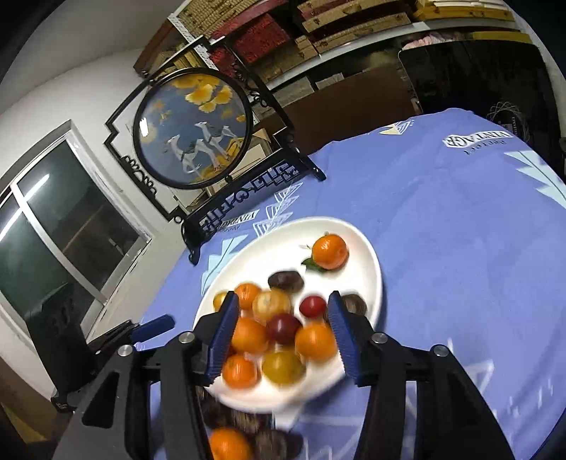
How wide does the leafy orange measure? I need it in centimeters. Leave out the unit.
=> 4.4
What's the camera's distance to the leafy orange? I need it in centimeters. Leave out the unit.
=> 23.4
how far is it the white plate at [368, 262] to the black stand at [193, 127]
I need it in centimeters. Leave out the unit.
=> 47.2
What's the camera's distance to the black stand? I need it in centimeters. Leave out the unit.
=> 43.1
Compare the depth of the dark passion fruit and the white plate; which is closer to the camera?
=> white plate
